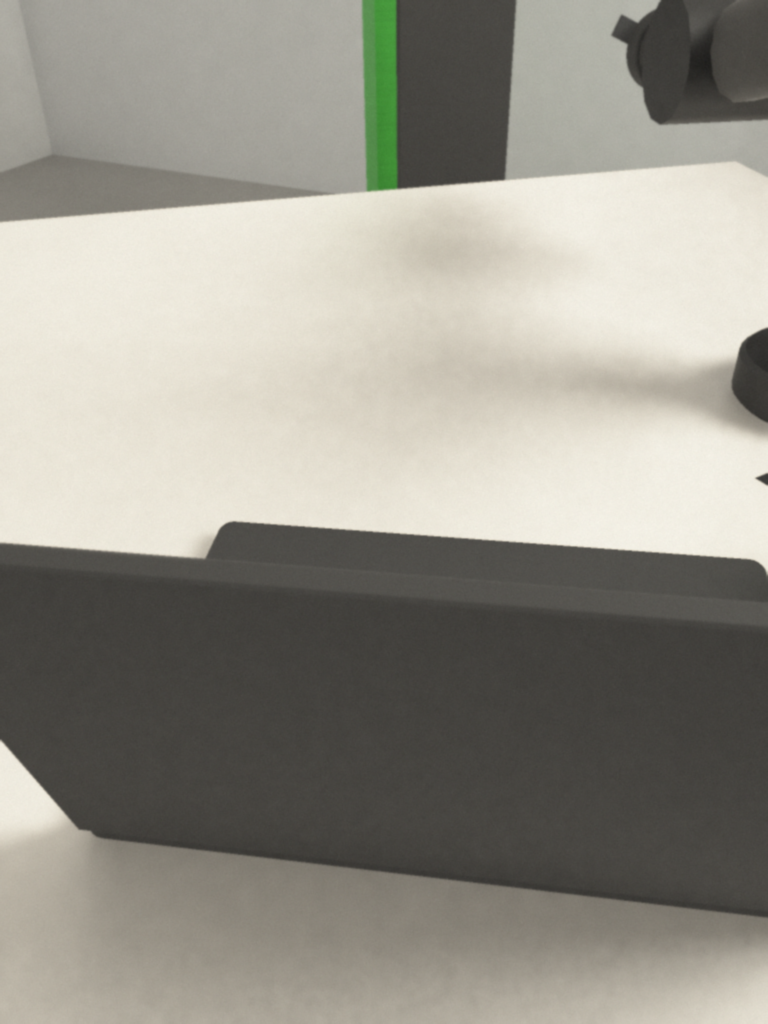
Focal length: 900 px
Q1. What distance is the laptop at (x=405, y=707) from the camera at? (in centimetres) Write numbers in words.
A1. Twenty-five centimetres

Q2. What depth would a depth sensor at the camera report for the surface at (x=699, y=797)? (in centimetres) Write numbers in words.
A2. Twenty-seven centimetres

Q3. From where the camera is, is the surface at (x=599, y=491) the more distant one compared to the surface at (x=755, y=865)? (yes/no)
A3. Yes

